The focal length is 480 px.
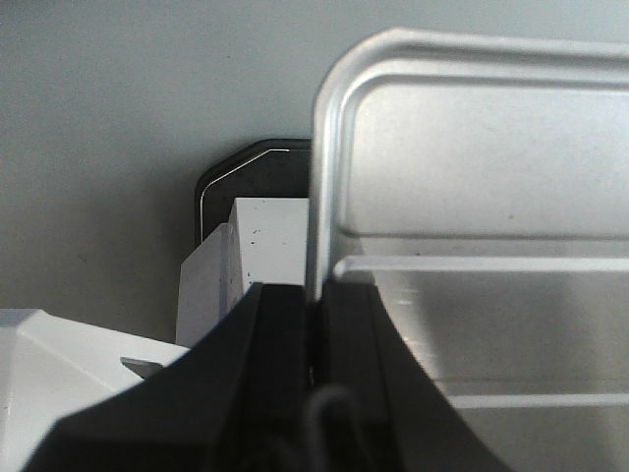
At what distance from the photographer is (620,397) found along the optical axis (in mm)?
170

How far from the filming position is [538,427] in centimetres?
18.5

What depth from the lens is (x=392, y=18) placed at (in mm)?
1095

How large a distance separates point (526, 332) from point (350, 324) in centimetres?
7.2

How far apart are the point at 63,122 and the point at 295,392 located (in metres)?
0.976

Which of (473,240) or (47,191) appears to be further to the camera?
(47,191)

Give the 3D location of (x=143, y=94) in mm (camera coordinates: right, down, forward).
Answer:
(-299, -225, 892)

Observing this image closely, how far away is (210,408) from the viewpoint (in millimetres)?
68

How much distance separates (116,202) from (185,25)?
36.3cm

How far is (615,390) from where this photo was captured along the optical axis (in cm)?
17.3

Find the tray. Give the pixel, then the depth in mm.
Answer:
(471, 187), 125 mm

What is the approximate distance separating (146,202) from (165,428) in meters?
0.962

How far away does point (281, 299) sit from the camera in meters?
0.108

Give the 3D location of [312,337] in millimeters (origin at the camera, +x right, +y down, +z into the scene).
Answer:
(1, 27, 106)

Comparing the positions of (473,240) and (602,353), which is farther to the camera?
(602,353)

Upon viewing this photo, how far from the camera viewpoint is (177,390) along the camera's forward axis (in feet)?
0.230

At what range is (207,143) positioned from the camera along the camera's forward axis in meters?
0.948

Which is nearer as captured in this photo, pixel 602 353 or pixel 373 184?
pixel 373 184
